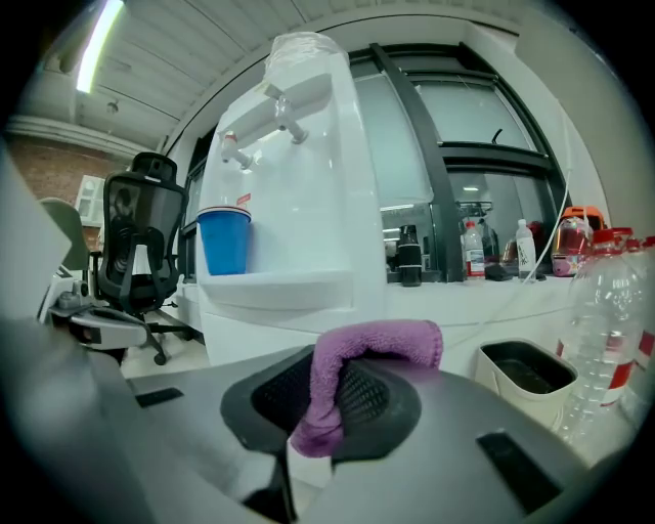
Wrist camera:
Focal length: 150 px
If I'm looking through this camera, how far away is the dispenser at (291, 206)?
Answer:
17.8 centimetres
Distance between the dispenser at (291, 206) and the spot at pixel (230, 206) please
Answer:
7.1 centimetres
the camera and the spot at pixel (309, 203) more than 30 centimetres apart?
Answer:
no
